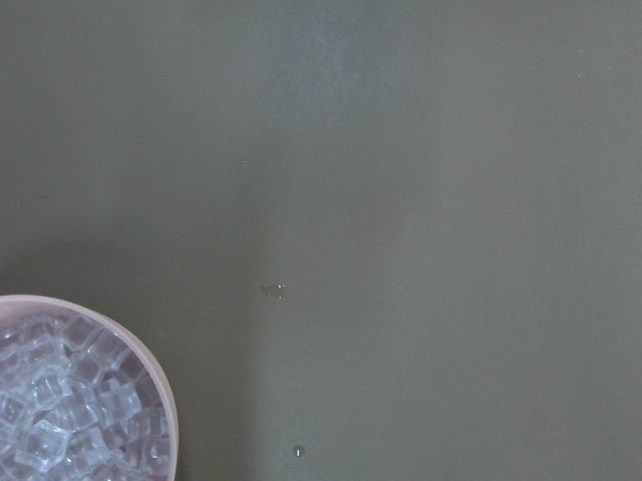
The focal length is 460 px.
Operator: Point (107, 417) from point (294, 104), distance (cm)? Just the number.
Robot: 29.2
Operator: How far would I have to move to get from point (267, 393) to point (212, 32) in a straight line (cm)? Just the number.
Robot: 32.3
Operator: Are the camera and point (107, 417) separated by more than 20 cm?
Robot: yes
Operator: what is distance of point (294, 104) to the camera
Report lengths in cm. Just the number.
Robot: 41.7
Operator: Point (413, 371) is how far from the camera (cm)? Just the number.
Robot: 39.8
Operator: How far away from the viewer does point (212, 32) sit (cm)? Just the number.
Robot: 42.0
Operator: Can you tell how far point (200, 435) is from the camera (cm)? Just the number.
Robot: 38.4
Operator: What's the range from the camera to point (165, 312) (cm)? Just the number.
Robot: 39.3
